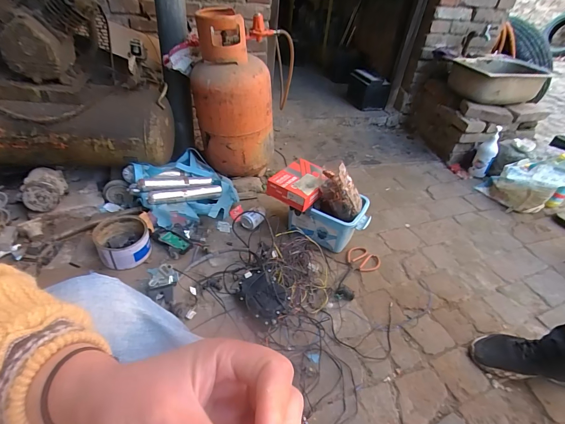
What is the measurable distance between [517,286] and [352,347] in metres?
0.639

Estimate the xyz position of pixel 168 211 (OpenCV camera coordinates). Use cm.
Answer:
(-39.3, -0.1, 109.7)

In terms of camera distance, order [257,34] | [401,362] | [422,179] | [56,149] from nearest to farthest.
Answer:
1. [401,362]
2. [56,149]
3. [257,34]
4. [422,179]

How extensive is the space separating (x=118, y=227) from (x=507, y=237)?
1.421 metres

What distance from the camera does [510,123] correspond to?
1554 mm

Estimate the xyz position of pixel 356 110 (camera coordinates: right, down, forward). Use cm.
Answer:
(43.6, -59.3, 186.4)

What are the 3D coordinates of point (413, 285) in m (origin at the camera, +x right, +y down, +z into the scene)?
(0.420, 0.234, 1.019)

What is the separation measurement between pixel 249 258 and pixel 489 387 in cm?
72.0

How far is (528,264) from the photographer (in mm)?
1122

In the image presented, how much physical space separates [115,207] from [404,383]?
1106mm

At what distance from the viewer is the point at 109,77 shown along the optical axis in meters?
1.155

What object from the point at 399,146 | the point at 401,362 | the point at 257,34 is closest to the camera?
the point at 401,362

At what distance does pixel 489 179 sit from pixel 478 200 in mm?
188

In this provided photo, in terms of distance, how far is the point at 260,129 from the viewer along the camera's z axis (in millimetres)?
1255

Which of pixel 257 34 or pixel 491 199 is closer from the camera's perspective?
pixel 257 34

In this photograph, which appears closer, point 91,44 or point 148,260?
point 148,260

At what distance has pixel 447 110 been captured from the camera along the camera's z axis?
165.5 cm

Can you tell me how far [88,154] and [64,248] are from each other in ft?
1.071

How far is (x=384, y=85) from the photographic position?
186.7 centimetres

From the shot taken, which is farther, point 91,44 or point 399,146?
point 399,146

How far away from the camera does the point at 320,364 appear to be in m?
0.784

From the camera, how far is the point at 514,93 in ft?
5.026

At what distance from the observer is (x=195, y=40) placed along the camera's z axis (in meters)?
1.163
